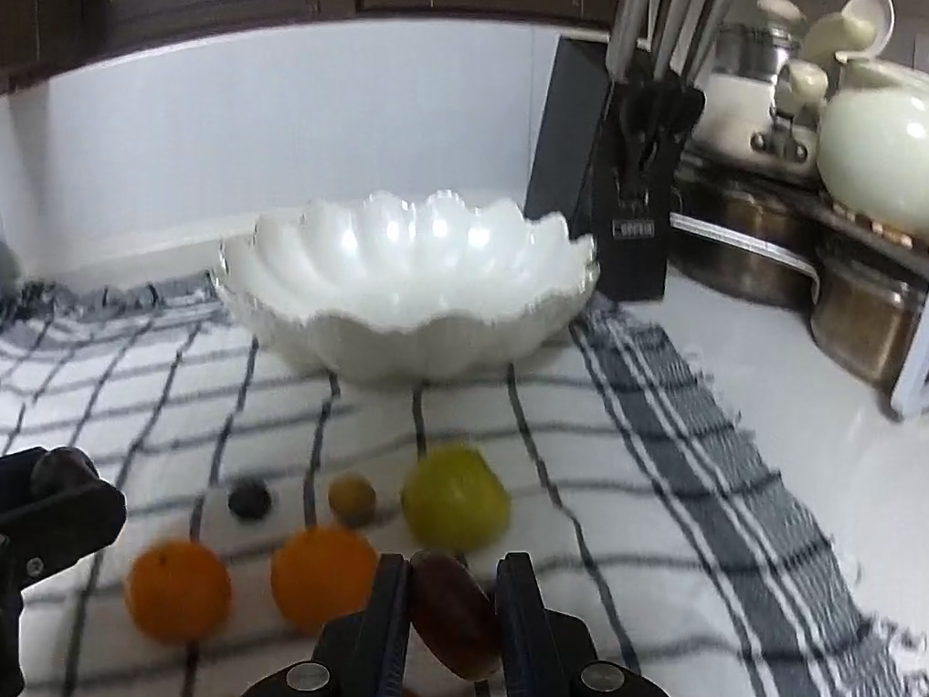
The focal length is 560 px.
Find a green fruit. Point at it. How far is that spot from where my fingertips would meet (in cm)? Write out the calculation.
Where the fingertips would meet: at (458, 573), depth: about 12.9 cm
Green fruit: at (455, 498), depth: about 23.0 cm
Ahead = object depth - fingertip depth = 23.0 - 12.9 = 10.1 cm
Right of the fingertips: about 0.0 cm
Down from the fingertips: about -0.3 cm
Total distance = sqrt(ahead^2 + right^2 + down^2) = sqrt(10.1^2 + 0.0^2 + (-0.3)^2) = 10.1 cm
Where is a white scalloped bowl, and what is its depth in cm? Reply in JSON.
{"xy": [409, 300], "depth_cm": 46.0}
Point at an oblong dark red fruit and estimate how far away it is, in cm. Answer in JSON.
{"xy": [457, 617], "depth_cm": 11.3}
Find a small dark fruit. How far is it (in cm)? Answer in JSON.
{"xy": [249, 500], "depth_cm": 26.4}
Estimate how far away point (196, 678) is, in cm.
19.2
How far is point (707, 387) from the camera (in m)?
0.36
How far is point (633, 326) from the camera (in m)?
0.42
